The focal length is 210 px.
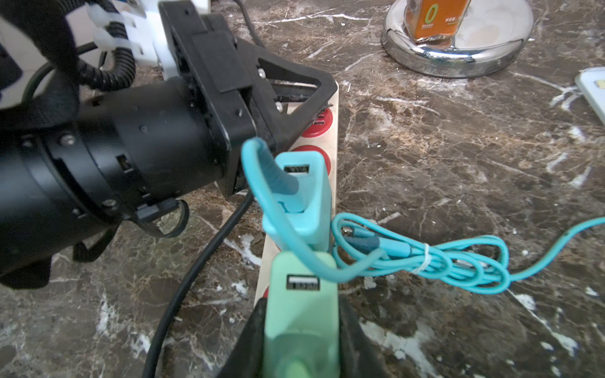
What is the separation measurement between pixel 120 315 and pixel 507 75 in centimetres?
39.6

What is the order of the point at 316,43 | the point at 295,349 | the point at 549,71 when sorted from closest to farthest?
1. the point at 295,349
2. the point at 549,71
3. the point at 316,43

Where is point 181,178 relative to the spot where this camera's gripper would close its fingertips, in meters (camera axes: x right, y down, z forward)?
(-0.059, -0.055, 0.008)

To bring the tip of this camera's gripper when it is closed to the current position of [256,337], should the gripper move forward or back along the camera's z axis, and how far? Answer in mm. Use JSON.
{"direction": "back", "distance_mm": 25}

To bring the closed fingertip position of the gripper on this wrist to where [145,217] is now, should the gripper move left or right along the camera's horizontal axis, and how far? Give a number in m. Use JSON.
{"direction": "left", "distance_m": 0.078}

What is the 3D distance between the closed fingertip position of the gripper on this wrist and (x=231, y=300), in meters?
0.082

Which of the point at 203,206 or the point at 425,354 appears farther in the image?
the point at 203,206

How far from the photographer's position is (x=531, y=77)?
203 millimetres

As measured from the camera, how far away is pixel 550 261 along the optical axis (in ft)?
0.445

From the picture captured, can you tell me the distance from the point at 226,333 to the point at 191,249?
6.8 cm

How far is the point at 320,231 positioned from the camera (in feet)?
0.297

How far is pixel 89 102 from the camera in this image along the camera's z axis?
0.091 meters

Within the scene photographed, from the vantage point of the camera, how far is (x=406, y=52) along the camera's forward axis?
225 millimetres

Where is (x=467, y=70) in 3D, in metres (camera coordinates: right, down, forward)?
(0.165, -0.108, 0.209)

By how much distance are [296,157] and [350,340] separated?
71 millimetres

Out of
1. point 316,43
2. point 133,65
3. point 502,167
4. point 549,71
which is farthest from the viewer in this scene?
point 316,43

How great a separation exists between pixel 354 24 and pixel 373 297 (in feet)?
1.023

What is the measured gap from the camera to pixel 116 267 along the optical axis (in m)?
0.178

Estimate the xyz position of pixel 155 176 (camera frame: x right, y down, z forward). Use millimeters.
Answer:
(-67, -5, 96)

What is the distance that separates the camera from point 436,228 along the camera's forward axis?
0.155 m

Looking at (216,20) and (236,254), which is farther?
(236,254)

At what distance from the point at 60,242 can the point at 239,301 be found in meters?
0.102

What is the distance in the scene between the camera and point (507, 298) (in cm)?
13.1

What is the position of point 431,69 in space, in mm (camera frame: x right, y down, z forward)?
(135, -114, 218)

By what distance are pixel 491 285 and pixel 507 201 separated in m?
0.064

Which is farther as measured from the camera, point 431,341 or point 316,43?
point 316,43

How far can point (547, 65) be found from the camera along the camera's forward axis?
0.206 meters
